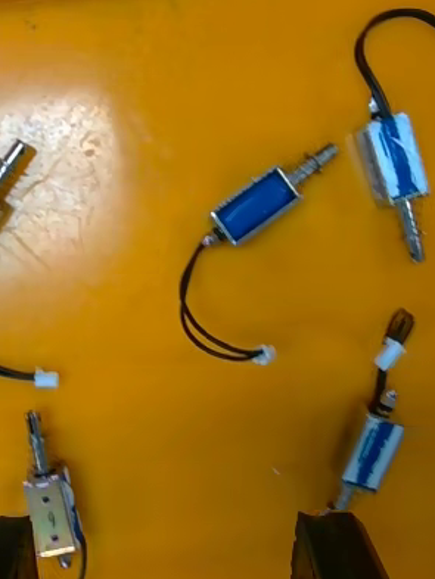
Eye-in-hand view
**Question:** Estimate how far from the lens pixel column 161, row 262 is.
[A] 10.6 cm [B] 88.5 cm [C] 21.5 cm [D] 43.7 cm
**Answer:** [C]

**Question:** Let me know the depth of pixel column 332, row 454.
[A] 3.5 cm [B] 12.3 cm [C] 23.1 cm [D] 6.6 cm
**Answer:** [C]

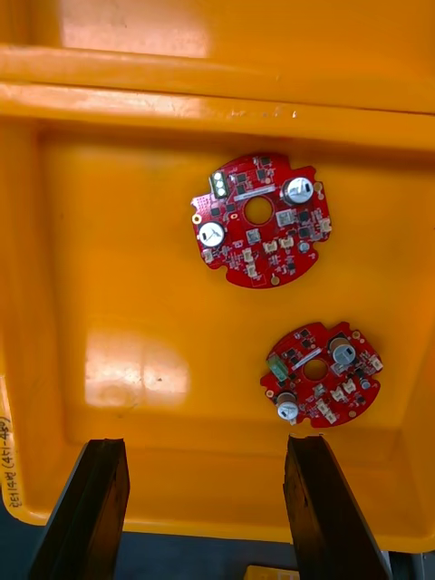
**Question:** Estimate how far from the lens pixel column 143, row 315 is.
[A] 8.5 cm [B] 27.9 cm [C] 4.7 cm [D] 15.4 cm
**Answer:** [B]

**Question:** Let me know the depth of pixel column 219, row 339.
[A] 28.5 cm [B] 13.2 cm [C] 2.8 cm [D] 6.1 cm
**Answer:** [A]

